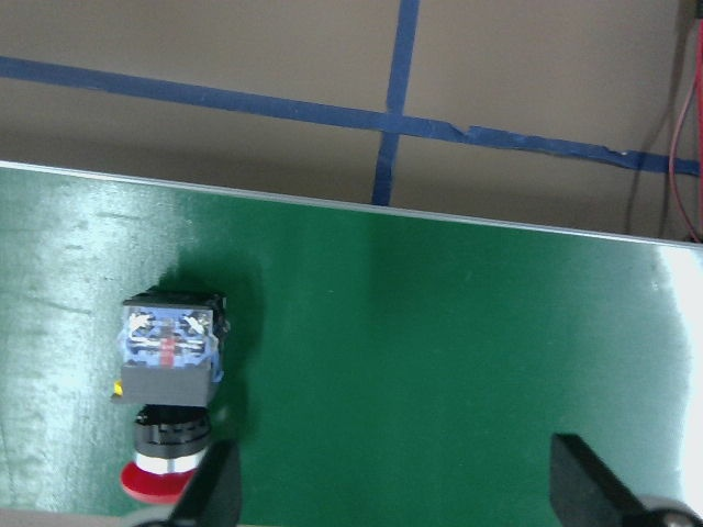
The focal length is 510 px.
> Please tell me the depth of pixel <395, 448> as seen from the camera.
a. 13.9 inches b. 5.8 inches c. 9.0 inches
c
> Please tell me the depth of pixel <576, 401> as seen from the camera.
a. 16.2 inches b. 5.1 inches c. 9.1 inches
c
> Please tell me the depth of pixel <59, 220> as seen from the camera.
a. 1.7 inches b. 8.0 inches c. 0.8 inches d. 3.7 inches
b
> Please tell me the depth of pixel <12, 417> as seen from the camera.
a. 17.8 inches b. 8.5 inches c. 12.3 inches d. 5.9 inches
b
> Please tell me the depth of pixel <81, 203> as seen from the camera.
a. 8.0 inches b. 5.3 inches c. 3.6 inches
a
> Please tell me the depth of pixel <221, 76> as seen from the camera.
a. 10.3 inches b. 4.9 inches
a
